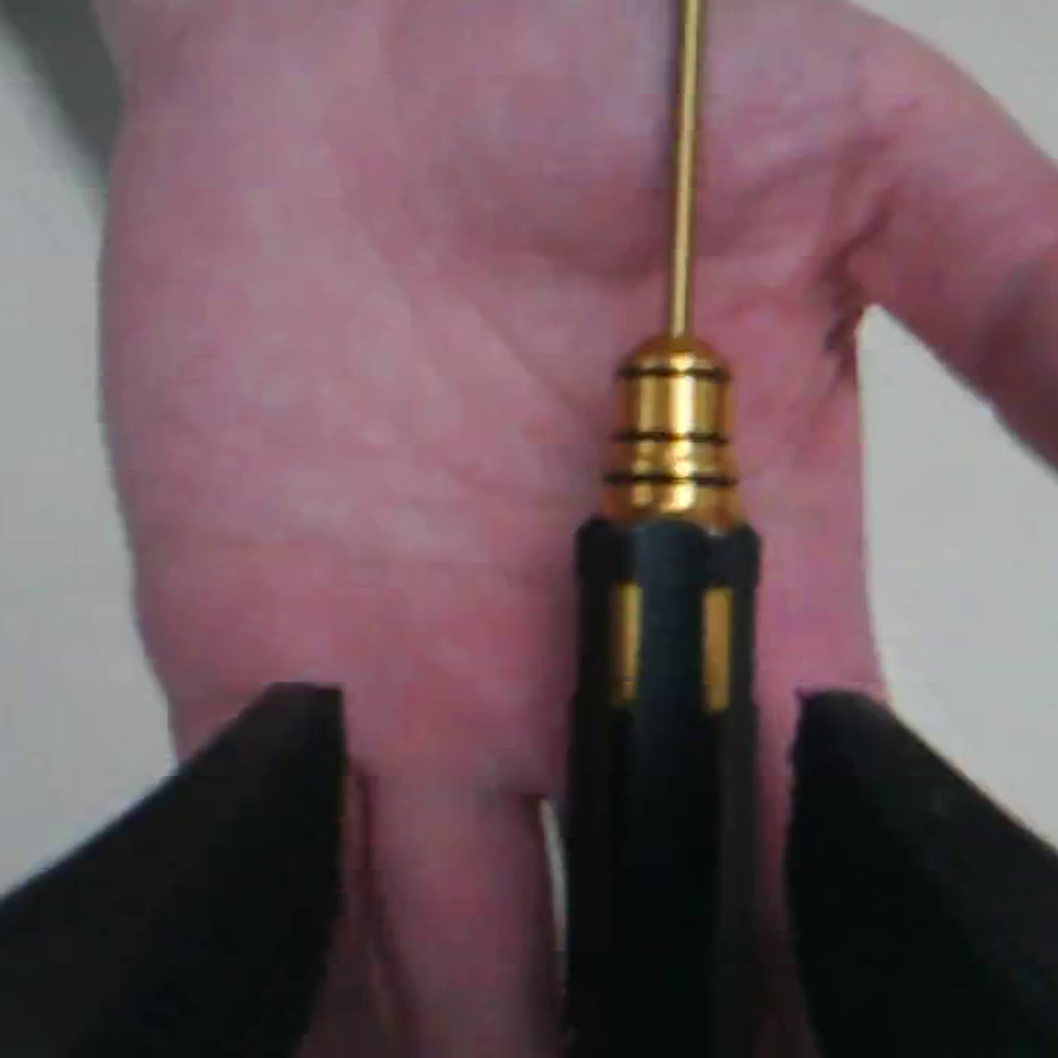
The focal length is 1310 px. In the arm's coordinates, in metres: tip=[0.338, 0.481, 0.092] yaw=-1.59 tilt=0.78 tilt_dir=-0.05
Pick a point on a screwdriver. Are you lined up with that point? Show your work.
Screwdriver: at (669, 440)
Where the gripper would land if lowered straight down: (569, 785)
Gap right in the picture ≈ 0.007 m
Gap up in the picture ≈ 0.028 m
Picture right, in the arm's axes = (cos(yaw), sin(yaw)) = (cos(-1.59), sin(-1.59)) = (-0.019, -1.000)
Picture up, in the arm's axes = (-sin(yaw), cos(yaw)) = (1.000, -0.019)
Move = gap right × picture right + gap up × picture up = 0.007 × (-0.019, -1.000) + 0.028 × (1.000, -0.019) = (0.028, -0.008) m
Goal = tip + move = (0.338, 0.481) + (0.028, -0.008) = (0.366, 0.473) m
Distance to move = √(0.028² + (-0.008)²) = 0.029 m
Lined up (within 0.02 m)? 0.029 ≥ 0.02, so no
